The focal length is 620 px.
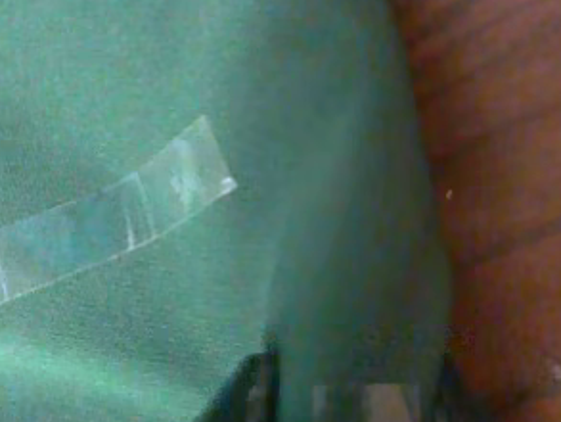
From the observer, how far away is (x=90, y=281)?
128 millimetres

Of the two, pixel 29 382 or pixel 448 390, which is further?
pixel 29 382

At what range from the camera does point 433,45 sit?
10.7cm

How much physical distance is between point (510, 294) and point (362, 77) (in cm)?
4.5

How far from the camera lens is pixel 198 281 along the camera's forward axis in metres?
0.117

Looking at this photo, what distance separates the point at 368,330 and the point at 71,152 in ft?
0.248

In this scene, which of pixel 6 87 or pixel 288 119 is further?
pixel 6 87

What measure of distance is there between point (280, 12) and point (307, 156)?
0.085ft

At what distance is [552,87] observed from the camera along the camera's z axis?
0.318ft

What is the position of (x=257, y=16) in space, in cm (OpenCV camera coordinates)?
(-0.4, -3.5, 11.0)

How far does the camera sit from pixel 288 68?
0.107 meters

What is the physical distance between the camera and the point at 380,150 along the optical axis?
10.0cm

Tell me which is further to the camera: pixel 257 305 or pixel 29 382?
pixel 29 382

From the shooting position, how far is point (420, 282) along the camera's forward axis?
97mm

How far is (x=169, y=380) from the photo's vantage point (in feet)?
0.393

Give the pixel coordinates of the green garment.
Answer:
(104, 121)

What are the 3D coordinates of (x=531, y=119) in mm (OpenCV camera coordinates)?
(42, -15, 99)
